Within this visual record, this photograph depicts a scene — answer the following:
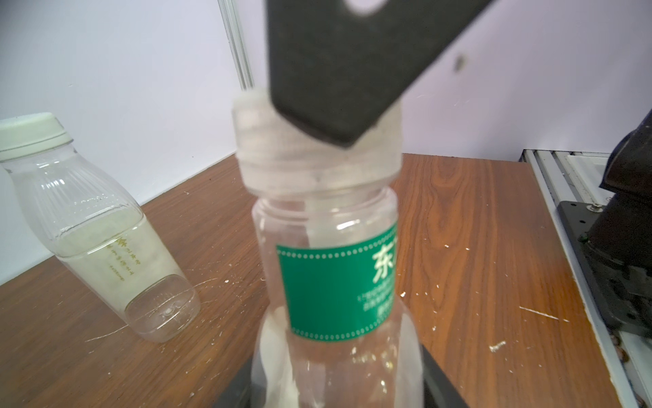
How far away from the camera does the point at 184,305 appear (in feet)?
0.797

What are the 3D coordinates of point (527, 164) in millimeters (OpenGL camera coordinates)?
(388, 105, -441)

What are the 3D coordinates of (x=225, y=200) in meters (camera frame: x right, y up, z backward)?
(-0.200, 0.039, -0.454)

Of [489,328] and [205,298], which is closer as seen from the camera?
[489,328]

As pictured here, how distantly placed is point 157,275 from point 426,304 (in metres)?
0.267

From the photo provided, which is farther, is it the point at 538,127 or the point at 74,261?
the point at 538,127

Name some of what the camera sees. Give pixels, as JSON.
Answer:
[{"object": "green-and-white label", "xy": [328, 282]}]

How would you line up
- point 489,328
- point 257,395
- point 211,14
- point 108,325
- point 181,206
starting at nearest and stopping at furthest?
point 257,395 → point 489,328 → point 108,325 → point 181,206 → point 211,14

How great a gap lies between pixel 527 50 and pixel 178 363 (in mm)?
669

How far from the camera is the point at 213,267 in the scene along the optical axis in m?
0.314

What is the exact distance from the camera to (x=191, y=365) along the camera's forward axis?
0.715ft

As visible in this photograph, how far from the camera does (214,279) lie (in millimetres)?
297

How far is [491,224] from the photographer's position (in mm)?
325

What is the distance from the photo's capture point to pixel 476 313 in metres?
0.229

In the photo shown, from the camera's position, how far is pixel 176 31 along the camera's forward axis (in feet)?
1.654

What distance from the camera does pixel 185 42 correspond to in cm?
52.4

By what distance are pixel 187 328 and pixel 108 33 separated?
514 millimetres

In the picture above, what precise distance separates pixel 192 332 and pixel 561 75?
675mm
